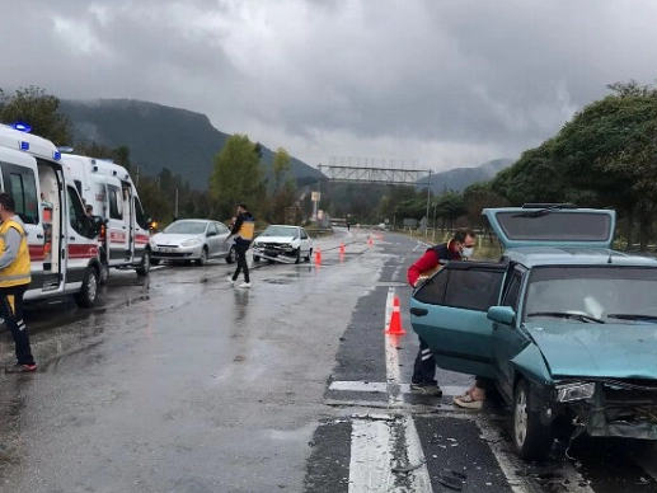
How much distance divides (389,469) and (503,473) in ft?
2.46

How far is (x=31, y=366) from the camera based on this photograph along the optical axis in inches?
304

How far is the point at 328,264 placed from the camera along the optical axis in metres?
27.1

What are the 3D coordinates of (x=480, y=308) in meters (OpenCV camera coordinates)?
(1.33, 0.54, 6.66)

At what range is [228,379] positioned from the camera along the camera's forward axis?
301 inches

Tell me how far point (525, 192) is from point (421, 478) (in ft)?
115

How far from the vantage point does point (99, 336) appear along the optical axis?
10.0 metres

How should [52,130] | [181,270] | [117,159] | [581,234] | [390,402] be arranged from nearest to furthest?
1. [390,402]
2. [581,234]
3. [181,270]
4. [52,130]
5. [117,159]

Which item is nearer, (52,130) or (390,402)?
(390,402)

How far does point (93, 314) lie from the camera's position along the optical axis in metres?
12.1

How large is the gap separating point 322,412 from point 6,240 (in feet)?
11.9

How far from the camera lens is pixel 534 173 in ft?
120

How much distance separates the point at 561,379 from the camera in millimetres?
4714

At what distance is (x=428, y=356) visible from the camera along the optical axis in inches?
285

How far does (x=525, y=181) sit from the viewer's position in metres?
39.0

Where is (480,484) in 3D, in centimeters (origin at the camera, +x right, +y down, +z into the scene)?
(96, 150, 480)

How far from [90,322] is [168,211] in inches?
1967

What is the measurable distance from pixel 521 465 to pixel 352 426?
1.42m

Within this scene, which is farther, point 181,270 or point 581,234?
point 181,270

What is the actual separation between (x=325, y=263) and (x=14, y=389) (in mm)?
21046

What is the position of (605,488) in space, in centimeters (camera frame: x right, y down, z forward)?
(172, 150, 473)

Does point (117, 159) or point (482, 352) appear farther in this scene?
point (117, 159)

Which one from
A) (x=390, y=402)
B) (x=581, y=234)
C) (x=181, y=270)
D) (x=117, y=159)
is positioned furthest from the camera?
(x=117, y=159)
